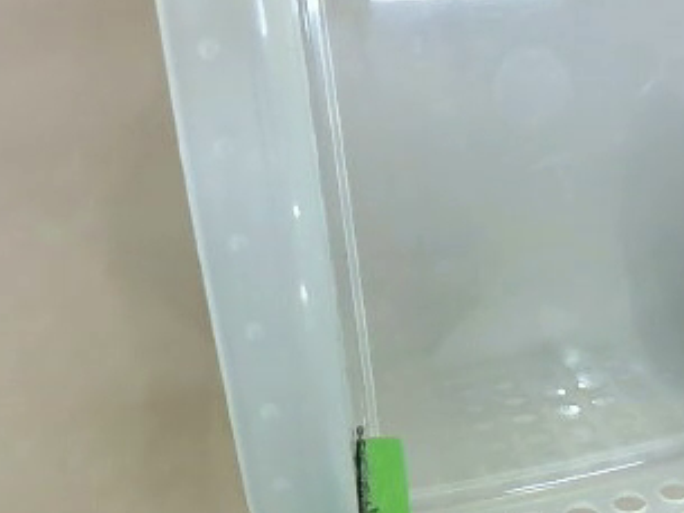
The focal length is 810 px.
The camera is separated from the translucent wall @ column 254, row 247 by 8.9 cm.
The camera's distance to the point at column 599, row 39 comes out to 17.6 cm.
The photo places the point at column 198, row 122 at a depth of 8.4 cm.
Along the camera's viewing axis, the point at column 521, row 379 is 20.2 cm out.
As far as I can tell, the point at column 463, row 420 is 20.4 cm from the camera.
